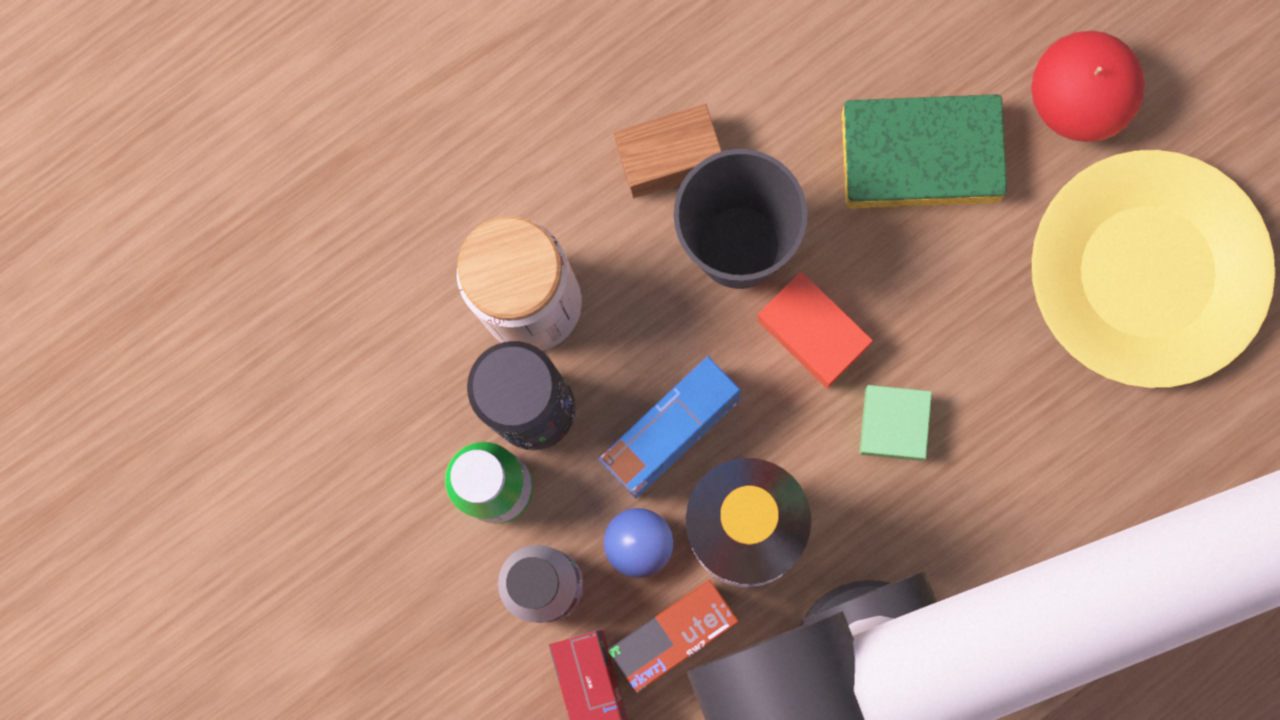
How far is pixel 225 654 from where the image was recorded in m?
1.31

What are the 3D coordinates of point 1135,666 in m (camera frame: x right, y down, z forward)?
(0.475, 0.294, 2.007)

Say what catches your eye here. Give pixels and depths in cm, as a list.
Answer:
- block (814, 330): 129.3 cm
- ball (638, 542): 127.0 cm

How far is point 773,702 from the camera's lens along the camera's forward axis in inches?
32.94

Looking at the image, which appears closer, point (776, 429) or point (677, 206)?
point (677, 206)

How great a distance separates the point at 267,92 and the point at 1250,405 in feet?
2.15

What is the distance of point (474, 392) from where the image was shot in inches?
46.98

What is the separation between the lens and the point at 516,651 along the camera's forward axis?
1308 mm

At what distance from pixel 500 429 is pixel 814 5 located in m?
0.36

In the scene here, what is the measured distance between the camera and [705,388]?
1256 millimetres

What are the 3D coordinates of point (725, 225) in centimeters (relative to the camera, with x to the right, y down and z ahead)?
(5.4, -8.5, 133.1)

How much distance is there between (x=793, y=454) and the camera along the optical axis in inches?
51.77

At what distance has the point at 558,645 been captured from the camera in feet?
4.07

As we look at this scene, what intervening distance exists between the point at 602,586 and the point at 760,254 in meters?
0.23

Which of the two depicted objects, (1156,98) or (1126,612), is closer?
(1126,612)

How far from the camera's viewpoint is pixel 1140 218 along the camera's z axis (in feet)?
4.33

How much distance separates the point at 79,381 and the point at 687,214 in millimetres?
408

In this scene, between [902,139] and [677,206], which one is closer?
[677,206]
